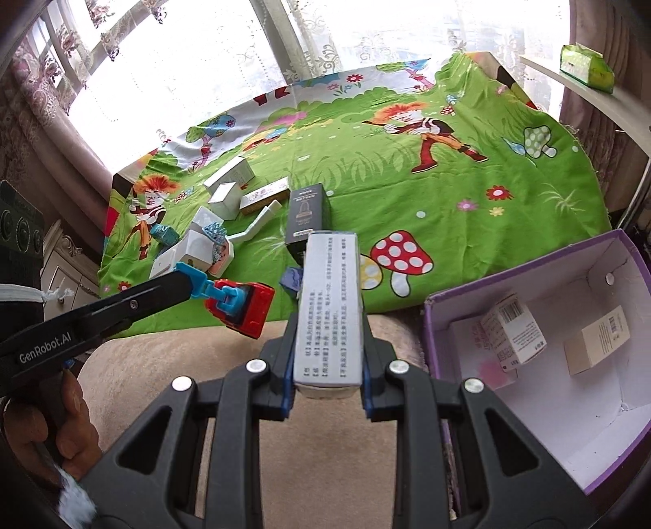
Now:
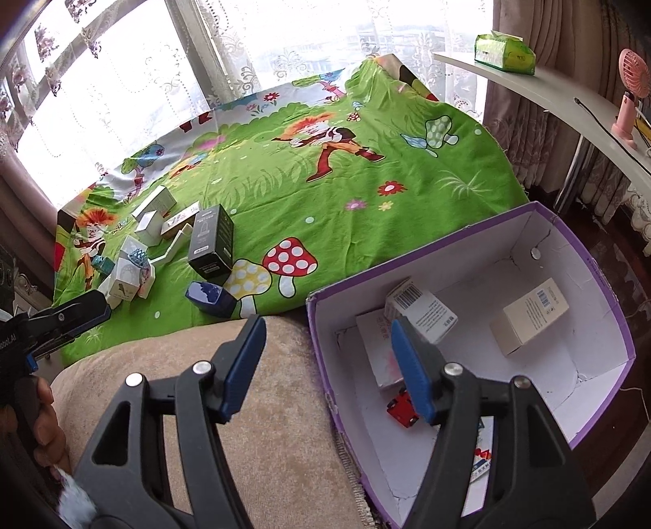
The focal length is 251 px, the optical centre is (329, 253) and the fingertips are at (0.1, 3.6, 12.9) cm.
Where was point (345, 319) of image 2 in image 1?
[440, 323]
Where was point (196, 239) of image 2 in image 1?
[295, 220]
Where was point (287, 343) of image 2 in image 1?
[401, 347]
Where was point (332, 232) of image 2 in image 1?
[447, 231]
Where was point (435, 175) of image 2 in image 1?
[539, 186]
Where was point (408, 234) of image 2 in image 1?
[519, 246]
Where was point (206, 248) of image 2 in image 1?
[309, 231]
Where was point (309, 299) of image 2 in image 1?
[429, 302]
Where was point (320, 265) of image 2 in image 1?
[437, 265]
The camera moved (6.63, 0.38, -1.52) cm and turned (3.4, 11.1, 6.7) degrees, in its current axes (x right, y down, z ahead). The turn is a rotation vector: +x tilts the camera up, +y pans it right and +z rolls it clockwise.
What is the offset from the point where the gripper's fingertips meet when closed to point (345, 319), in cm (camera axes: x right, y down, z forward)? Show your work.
Same point in image 1: (440, 323)
Lens distortion: too large to triangulate
Depth by eye ≈ 27.8 cm
Right of the camera ≈ 1.8 cm
Down from the camera ≈ 7.5 cm
From the fingertips = (right, down, depth) - fingertips = (1.8, 7.5, 27.8) - (0.1, 3.6, 12.9) = (1.7, 3.9, 14.9) cm
Between the fingers? no
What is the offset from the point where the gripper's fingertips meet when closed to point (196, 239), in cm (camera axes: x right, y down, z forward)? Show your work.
Same point in image 1: (295, 220)
Lens distortion: too large to triangulate
Depth by eye ≈ 25.9 cm
Right of the camera ≈ -15.2 cm
Down from the camera ≈ -1.6 cm
From the fingertips = (right, down, depth) - fingertips = (-15.2, -1.6, 25.9) - (0.1, 3.6, 12.9) = (-15.3, -5.2, 13.0) cm
Between the fingers? no
